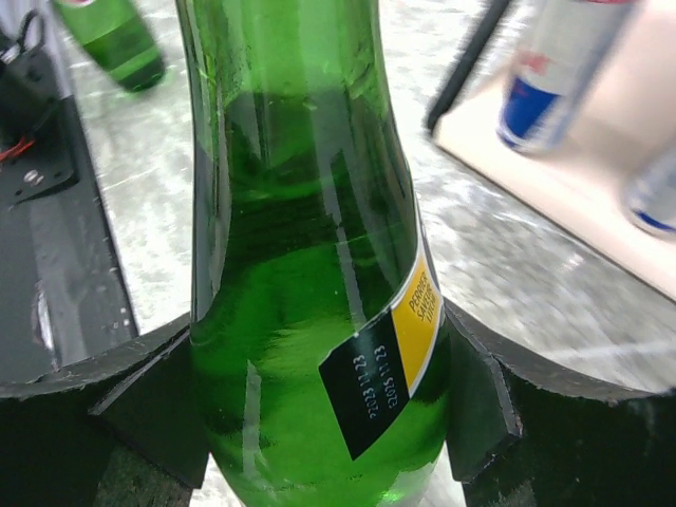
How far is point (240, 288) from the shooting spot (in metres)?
0.07

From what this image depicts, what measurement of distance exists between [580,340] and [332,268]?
0.29m

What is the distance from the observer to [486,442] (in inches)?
3.37

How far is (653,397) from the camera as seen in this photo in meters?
0.04

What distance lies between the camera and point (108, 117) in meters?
0.43

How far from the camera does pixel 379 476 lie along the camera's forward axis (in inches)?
3.39

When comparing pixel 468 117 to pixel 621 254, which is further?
pixel 468 117

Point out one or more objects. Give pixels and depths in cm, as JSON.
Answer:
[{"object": "bottle", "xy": [306, 317], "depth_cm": 6.8}]

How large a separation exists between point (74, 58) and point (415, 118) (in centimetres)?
40.0

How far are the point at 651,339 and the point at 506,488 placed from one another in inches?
10.95

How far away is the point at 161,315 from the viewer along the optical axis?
340mm

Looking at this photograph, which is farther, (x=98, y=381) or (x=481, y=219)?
(x=481, y=219)

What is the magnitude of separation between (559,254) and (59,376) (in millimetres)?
324

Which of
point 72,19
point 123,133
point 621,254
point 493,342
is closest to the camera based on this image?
point 493,342

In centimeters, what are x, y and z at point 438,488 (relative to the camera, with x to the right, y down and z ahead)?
(6.1, 15.5, 26.9)

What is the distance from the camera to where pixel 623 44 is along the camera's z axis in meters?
0.35

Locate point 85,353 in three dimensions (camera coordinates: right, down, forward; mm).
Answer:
(-210, 82, 332)

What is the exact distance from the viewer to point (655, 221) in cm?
27.5
